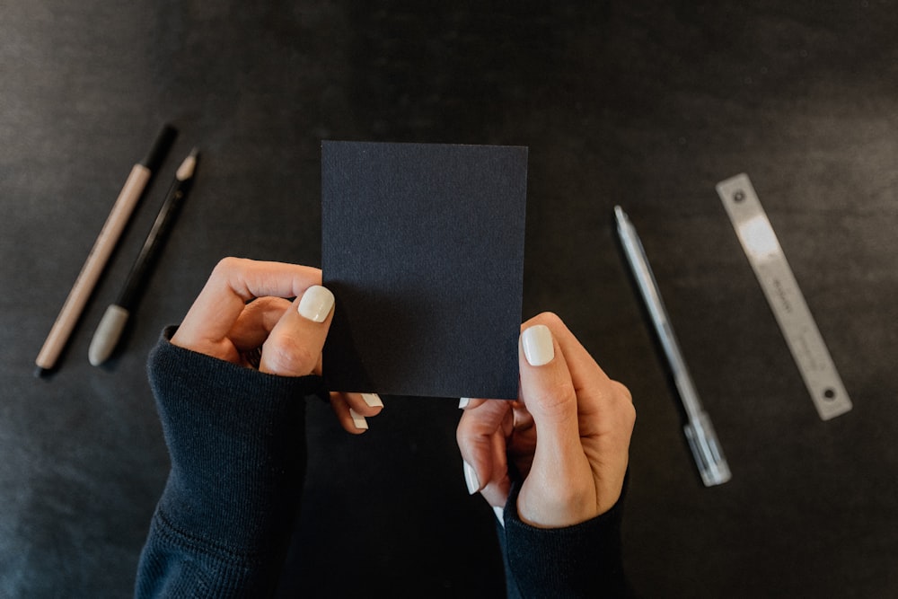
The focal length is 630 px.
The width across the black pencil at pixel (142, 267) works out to 0.3 inches.
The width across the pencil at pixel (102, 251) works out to 0.4 inches.
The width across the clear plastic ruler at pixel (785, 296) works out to 0.7 inches.
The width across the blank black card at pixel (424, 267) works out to 3.7 inches.
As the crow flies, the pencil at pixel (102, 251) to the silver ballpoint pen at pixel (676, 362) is 11.9 inches.
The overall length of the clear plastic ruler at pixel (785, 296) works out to 5.3 inches.
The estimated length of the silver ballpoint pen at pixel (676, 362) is 5.9 inches.
